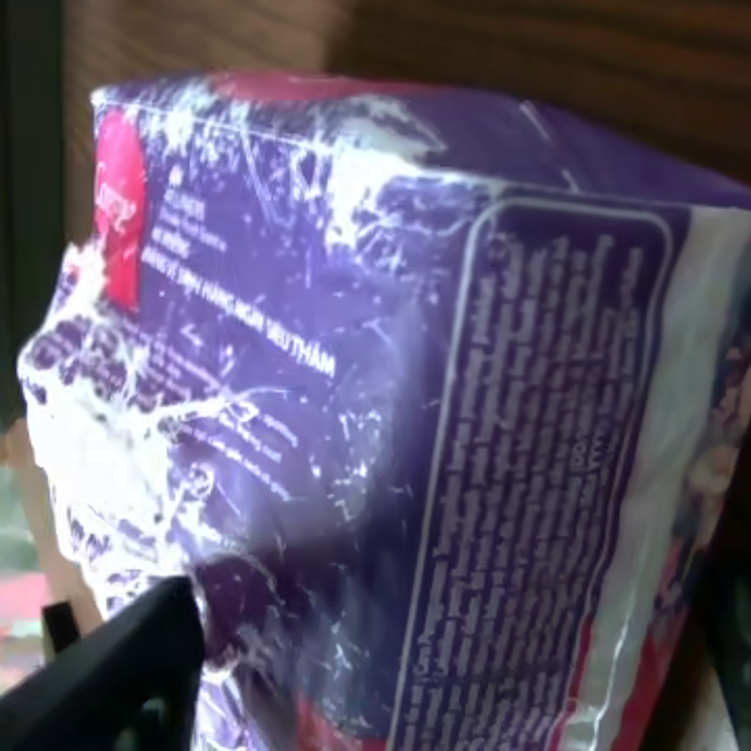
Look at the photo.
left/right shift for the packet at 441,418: right: 0.1 cm
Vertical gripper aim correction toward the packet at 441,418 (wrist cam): up
